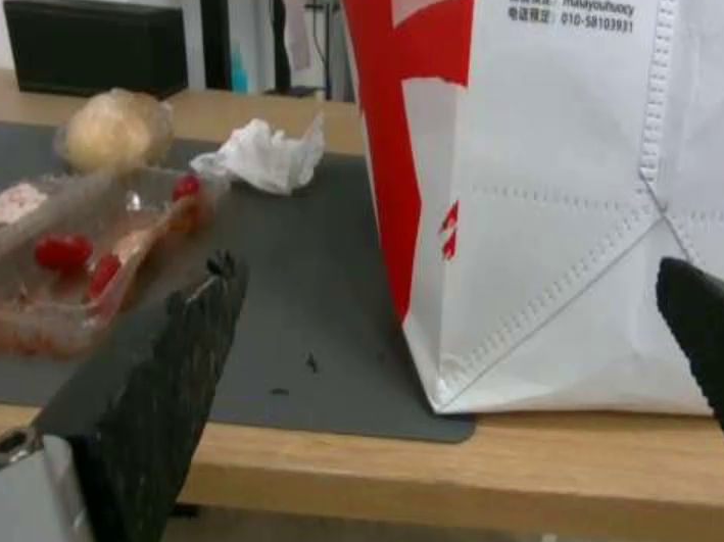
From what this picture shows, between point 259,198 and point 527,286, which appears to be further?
point 259,198

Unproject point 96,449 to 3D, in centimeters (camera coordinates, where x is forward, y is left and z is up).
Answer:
(7.7, 3.9, -2.0)

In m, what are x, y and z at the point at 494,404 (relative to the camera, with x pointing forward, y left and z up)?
(0.273, -0.075, -0.057)

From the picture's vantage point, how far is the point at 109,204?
442 mm

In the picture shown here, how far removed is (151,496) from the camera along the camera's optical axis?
0.089m

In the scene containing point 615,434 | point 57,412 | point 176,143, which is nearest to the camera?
point 57,412

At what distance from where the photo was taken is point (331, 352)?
325mm

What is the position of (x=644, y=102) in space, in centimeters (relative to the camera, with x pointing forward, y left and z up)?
(22.2, -13.3, 6.0)

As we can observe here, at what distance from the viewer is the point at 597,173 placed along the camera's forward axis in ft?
0.766

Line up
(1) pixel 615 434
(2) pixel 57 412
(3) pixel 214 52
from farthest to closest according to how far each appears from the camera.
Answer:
(3) pixel 214 52 → (1) pixel 615 434 → (2) pixel 57 412

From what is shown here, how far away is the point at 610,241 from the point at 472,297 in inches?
2.89

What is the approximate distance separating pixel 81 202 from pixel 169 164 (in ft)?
0.509

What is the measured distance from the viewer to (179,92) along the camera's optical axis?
2.758 ft

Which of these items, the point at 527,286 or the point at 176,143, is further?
the point at 176,143

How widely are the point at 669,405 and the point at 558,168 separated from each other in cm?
13.0

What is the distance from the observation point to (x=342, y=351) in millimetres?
325

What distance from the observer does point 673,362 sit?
0.848ft

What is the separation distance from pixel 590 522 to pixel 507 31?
7.47 inches

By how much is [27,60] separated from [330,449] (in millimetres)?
756

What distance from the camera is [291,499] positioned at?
26.1cm

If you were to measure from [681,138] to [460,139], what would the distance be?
0.107 m

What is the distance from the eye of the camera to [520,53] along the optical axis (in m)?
0.224

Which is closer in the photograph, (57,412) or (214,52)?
(57,412)
